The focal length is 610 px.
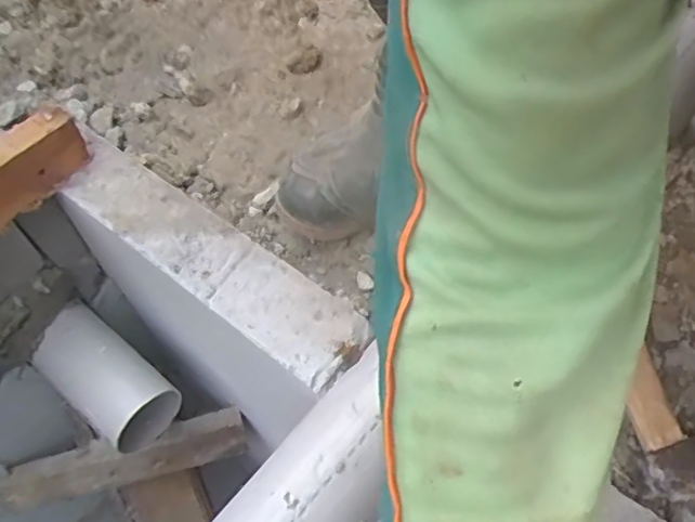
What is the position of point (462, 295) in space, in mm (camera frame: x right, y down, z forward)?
(40, 12, 212)

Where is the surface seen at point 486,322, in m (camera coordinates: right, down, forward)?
(0.048, 0.021, 0.210)

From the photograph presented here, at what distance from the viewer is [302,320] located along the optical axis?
502mm

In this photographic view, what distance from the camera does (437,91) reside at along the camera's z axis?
0.652 feet

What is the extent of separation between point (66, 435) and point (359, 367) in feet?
1.724

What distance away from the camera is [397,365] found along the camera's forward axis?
0.217 m

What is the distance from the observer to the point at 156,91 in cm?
68.4

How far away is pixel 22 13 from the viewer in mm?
786

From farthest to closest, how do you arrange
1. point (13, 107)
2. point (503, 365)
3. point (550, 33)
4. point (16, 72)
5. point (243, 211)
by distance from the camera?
point (16, 72) → point (13, 107) → point (243, 211) → point (503, 365) → point (550, 33)

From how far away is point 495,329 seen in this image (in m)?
0.210

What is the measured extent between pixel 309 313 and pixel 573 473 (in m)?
0.312

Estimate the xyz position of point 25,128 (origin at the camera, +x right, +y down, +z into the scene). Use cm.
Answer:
(-30.6, -12.6, 58.0)

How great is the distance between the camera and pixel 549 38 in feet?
0.566

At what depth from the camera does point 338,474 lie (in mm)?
413

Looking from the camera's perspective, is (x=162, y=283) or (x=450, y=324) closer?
(x=450, y=324)

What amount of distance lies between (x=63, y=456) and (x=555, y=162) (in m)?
0.780

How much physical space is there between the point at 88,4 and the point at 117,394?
1.617 ft

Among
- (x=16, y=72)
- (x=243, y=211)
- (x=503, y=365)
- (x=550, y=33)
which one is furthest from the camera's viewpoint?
(x=16, y=72)

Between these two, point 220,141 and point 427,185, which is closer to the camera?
point 427,185

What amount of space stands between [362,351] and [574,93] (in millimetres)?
329

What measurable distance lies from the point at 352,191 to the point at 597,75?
1.137 ft

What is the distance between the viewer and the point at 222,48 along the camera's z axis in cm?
71.2

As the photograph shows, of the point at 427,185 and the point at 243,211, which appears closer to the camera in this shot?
the point at 427,185
